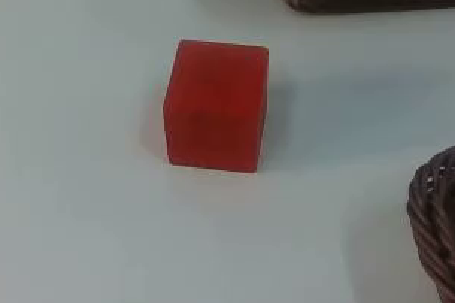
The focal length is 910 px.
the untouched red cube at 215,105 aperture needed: 2.0 in.
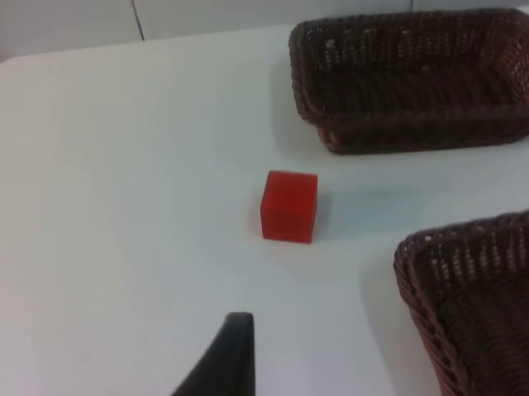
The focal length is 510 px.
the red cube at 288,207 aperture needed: 2.0 in.
